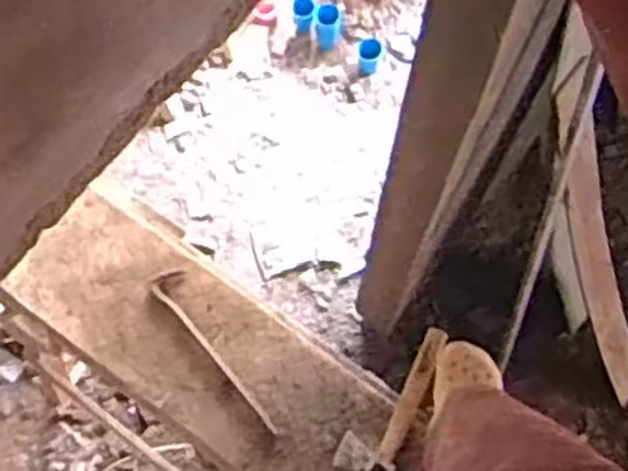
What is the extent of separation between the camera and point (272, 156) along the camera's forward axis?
2464 millimetres

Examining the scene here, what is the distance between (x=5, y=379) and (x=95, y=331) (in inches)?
34.51

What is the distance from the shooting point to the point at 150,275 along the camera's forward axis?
1.43 m

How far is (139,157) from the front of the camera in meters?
2.39

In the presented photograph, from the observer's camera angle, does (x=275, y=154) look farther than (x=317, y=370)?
Yes

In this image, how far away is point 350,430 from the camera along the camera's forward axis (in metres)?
1.32

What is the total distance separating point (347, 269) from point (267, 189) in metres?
0.33

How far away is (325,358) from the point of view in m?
1.37

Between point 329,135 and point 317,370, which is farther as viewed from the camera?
point 329,135

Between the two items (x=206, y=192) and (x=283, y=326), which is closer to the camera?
(x=283, y=326)

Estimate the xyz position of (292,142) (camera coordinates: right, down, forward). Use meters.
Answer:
(-0.061, -0.258, 2.476)

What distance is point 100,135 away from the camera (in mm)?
386

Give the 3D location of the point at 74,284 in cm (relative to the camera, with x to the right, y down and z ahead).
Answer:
(-38.7, 7.9, 142.7)

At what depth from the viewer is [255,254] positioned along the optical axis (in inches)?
91.75

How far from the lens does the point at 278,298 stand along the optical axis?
2264 mm

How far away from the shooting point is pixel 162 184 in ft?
7.92

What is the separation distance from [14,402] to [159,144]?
0.78 meters

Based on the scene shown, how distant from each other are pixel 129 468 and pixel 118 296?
2.733ft

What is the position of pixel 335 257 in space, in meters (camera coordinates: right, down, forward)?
(0.056, 0.057, 2.309)

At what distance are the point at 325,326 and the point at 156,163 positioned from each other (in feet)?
2.16

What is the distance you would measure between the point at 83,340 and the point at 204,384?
0.688ft
